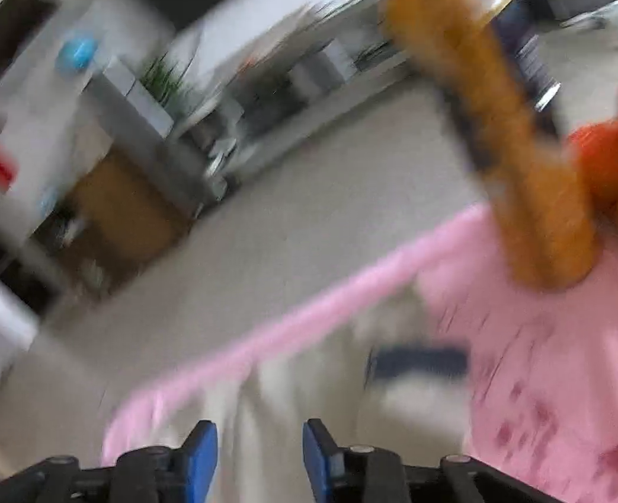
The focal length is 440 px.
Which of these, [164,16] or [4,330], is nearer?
[164,16]

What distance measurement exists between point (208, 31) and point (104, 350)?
5.337 feet

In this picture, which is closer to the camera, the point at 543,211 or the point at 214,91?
the point at 543,211

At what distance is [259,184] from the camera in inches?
85.23

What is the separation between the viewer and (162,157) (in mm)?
2118

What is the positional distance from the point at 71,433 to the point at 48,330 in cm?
169.0

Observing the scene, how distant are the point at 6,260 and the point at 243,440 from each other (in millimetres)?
3909

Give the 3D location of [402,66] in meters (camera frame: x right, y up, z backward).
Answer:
(0.469, 0.925, -2.025)

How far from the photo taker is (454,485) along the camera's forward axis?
74 millimetres

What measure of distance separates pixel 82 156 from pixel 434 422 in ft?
7.252

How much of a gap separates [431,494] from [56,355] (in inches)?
108.06

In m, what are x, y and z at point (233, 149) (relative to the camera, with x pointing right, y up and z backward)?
(-0.375, 0.526, -2.200)

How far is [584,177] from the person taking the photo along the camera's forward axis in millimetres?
291

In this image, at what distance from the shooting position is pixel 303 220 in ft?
5.270

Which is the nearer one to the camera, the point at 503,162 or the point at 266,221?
the point at 503,162

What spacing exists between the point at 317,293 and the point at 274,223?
1.910 ft

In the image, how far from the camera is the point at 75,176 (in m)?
2.049

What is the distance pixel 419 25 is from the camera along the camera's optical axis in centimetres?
21.3

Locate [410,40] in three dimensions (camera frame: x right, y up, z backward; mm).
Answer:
(58, 120, -225)

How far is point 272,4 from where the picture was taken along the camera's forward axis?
6.239ft

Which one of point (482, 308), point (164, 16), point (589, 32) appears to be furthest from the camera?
point (164, 16)

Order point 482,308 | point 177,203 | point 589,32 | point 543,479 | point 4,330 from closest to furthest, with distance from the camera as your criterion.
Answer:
point 543,479 → point 482,308 → point 589,32 → point 177,203 → point 4,330

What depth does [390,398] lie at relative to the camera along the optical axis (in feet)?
1.088
